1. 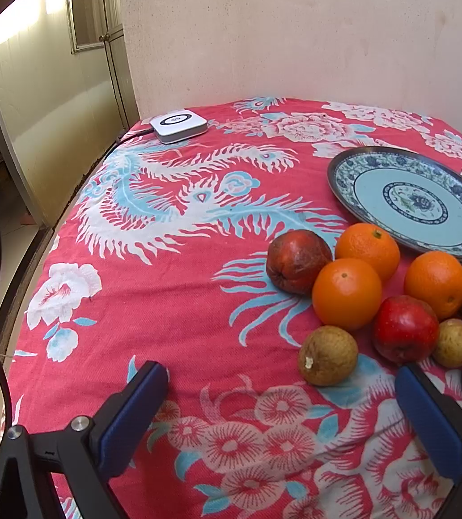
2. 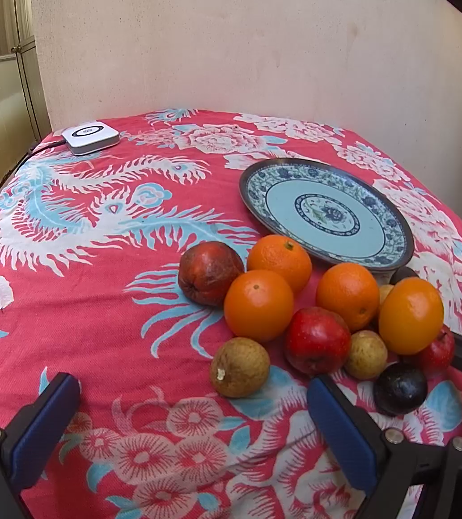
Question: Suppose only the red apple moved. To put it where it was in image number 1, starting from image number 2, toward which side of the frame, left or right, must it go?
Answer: right

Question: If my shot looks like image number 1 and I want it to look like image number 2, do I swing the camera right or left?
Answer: right

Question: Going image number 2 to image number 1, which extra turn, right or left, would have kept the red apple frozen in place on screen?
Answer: right

